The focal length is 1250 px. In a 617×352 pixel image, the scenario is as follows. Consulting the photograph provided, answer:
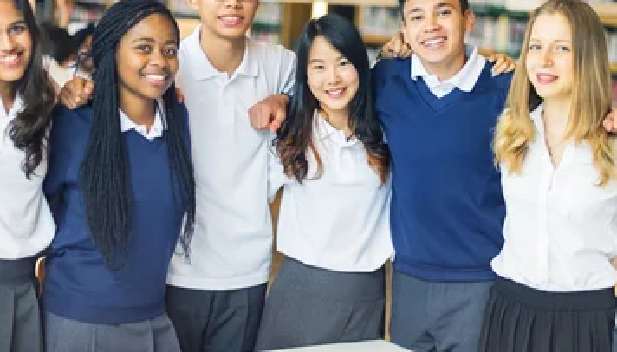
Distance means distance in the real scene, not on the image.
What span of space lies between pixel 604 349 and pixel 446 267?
44cm

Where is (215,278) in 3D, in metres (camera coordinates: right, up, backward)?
(-0.24, -0.26, -3.20)

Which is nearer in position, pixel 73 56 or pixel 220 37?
pixel 220 37

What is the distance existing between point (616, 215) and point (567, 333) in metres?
0.30

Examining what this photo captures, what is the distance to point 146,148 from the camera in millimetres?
2993

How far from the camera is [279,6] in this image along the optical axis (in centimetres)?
1094

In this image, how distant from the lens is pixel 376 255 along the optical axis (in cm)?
320

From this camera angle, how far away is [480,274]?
10.2 ft

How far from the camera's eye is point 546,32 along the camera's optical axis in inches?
114

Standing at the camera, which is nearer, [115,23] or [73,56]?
[115,23]

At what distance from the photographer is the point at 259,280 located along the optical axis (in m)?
3.27

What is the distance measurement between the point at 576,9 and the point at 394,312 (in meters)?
0.92

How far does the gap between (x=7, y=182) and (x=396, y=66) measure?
109cm

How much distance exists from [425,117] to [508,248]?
1.37 feet

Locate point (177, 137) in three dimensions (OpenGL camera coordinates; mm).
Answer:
(-316, 92, -3036)

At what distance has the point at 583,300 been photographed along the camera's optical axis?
2.88m

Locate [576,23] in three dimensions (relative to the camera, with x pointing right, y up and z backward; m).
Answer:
(0.62, 0.35, -2.88)

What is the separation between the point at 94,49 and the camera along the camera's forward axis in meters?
3.02

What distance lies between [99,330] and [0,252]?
294mm

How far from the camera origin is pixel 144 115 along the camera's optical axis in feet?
9.92
